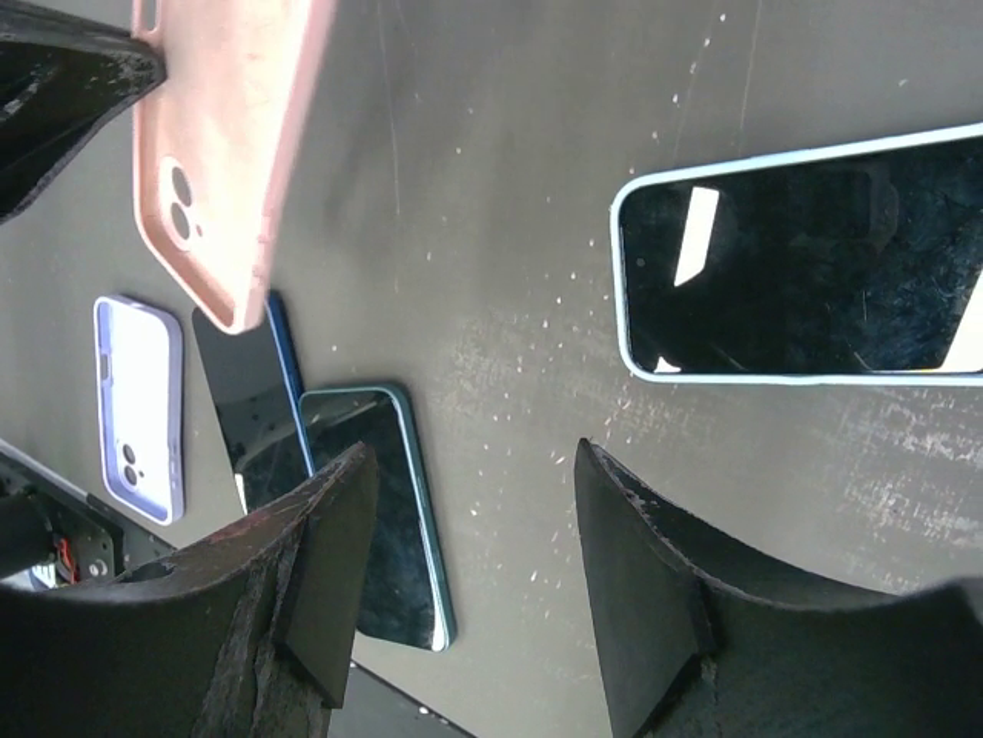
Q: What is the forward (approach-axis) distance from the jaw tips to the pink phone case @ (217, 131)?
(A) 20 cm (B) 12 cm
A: B
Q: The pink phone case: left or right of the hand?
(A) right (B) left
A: B
